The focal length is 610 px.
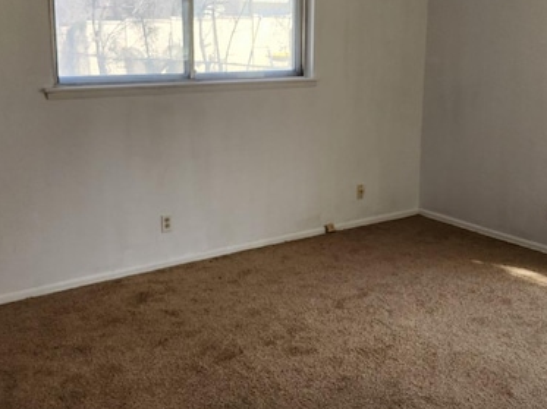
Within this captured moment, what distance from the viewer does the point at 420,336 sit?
306cm

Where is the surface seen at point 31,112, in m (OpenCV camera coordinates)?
(-1.32, -0.50, 3.22)

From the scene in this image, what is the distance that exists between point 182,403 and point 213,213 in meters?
1.70

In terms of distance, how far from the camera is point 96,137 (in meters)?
3.44

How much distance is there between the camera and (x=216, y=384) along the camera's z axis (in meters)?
2.62

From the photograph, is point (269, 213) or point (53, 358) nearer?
point (53, 358)

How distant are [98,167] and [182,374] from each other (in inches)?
54.7

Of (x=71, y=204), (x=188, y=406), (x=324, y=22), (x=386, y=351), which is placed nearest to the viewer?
(x=188, y=406)

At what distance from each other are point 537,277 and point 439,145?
142 centimetres

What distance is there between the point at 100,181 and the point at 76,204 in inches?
7.4

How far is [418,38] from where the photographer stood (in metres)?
4.74

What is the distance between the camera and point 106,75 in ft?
11.4

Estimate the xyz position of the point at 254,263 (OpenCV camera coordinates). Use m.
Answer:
(-0.13, 0.37, 3.96)

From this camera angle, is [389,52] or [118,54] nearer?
[118,54]

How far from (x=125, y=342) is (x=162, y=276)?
82cm

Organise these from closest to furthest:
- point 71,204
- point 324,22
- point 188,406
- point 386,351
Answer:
1. point 188,406
2. point 386,351
3. point 71,204
4. point 324,22

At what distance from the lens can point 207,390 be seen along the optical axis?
101 inches

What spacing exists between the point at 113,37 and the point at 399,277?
224 cm

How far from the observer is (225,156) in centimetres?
396

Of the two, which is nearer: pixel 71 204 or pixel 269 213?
pixel 71 204

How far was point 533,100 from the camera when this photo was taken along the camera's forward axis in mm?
4138

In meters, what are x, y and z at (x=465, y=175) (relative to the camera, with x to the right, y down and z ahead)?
(1.47, -0.23, 4.70)

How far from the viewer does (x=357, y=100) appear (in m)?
4.52
